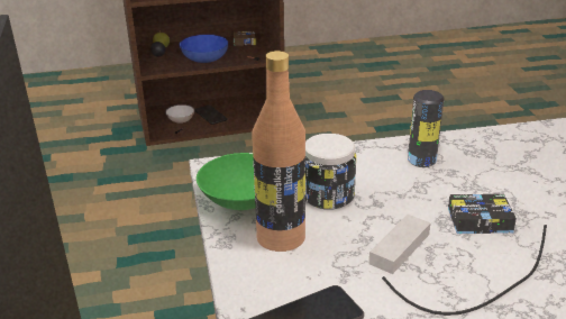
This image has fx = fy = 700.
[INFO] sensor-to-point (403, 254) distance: 1.020 meters
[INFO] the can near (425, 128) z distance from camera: 1.217 meters
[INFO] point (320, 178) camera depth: 1.117 meters
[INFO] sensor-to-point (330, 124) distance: 2.832 meters
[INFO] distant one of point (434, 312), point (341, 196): point (341, 196)
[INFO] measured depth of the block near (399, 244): 1.031 meters
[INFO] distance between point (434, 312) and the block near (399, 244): 0.132 meters
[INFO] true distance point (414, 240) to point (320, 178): 0.183 meters
